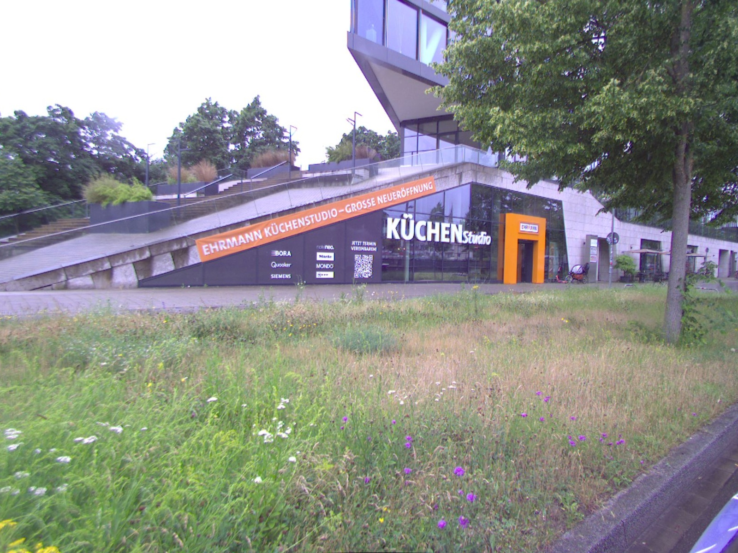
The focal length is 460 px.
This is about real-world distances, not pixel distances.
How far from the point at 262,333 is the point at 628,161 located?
6721 millimetres

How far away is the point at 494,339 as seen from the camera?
7236mm

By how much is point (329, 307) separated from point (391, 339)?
3.33 metres

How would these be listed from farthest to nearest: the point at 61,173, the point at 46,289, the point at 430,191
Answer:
the point at 61,173, the point at 430,191, the point at 46,289

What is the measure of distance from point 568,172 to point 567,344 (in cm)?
479

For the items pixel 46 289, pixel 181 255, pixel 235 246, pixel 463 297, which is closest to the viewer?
pixel 463 297

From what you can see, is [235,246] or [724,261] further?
[724,261]

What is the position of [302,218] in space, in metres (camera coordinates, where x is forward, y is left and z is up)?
(18.61, 2.69, 2.28)

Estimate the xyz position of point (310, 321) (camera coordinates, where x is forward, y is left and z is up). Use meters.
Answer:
(7.79, 0.99, -0.73)

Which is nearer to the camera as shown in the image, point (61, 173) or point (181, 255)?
point (181, 255)

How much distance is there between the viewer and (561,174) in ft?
33.0

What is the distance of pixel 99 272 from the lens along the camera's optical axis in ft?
47.9

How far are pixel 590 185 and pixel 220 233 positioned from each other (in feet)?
40.7

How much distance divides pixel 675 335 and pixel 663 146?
116 inches

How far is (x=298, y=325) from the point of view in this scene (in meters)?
7.47

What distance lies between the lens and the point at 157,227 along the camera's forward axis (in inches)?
626

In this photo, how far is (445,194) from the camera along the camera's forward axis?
23595mm

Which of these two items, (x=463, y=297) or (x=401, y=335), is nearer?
(x=401, y=335)

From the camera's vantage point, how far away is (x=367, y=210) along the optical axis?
20.5 m

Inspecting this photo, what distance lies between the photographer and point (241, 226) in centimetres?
1713

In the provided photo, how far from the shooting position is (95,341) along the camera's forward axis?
16.6ft

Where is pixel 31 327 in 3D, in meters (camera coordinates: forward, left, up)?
(5.87, 4.25, -0.62)

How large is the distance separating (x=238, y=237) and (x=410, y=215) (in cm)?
843
